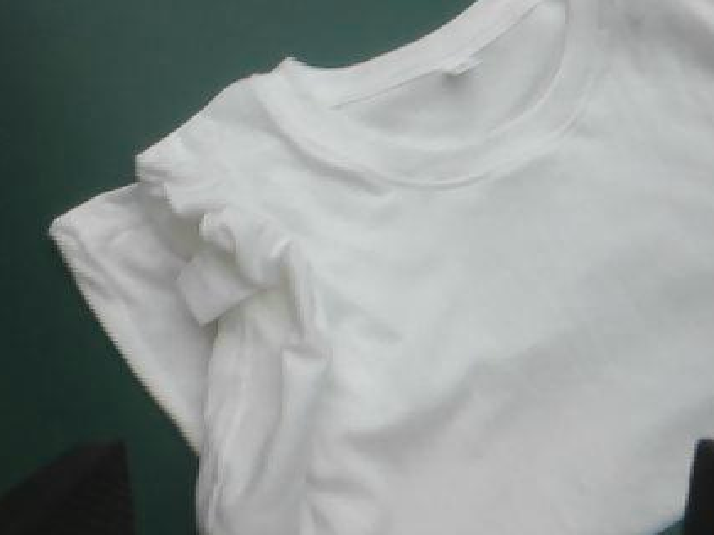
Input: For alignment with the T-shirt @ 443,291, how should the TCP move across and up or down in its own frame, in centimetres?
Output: 1.7 centimetres to the right; 7.4 centimetres down
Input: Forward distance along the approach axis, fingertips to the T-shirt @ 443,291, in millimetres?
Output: 268 millimetres
